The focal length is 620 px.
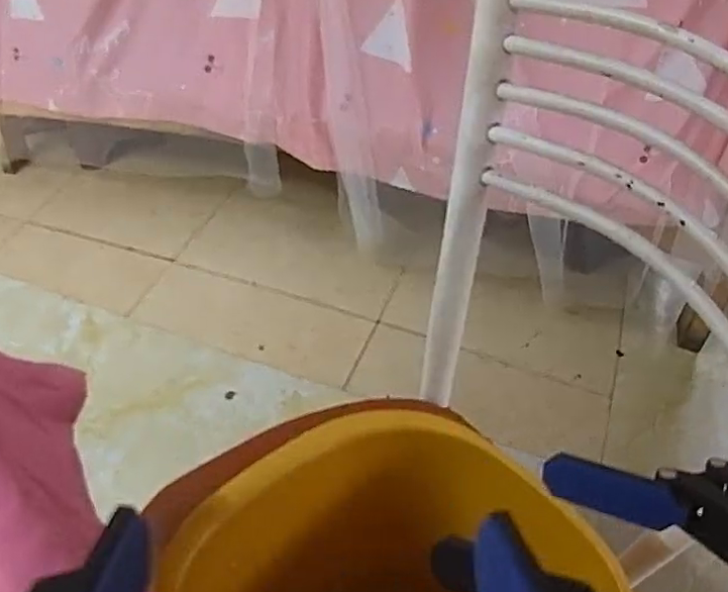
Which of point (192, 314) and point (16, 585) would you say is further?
point (192, 314)

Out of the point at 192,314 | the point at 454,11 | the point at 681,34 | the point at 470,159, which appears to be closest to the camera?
the point at 681,34

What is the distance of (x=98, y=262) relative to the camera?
55.28 inches

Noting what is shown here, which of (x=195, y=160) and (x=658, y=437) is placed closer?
(x=658, y=437)

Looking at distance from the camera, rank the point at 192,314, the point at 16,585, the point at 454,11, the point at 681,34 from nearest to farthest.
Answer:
the point at 16,585, the point at 681,34, the point at 454,11, the point at 192,314

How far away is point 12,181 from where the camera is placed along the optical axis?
1.664 meters

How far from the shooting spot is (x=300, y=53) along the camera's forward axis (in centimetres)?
118.7

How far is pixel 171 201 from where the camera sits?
1568 millimetres

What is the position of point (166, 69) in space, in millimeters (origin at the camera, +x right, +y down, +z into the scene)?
(-433, -524, 1296)

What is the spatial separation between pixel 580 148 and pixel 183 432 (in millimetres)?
904

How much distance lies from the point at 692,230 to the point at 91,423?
1069 mm

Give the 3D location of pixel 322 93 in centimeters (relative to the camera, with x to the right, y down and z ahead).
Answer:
(-7.7, -40.9, 120.8)

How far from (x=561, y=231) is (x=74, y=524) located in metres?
1.121

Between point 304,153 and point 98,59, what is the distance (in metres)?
0.577

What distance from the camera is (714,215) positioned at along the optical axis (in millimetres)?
1046

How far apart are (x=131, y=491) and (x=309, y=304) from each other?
539 mm

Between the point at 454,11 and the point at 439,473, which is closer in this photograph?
the point at 439,473

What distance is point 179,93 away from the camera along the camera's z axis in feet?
4.328

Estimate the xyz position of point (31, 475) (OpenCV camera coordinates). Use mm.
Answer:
(-133, 70, 217)

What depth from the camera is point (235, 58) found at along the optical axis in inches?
48.73

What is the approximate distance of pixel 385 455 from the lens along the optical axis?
1.175 feet

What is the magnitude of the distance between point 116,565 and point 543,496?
0.878 ft

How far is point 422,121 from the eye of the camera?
1.171 metres
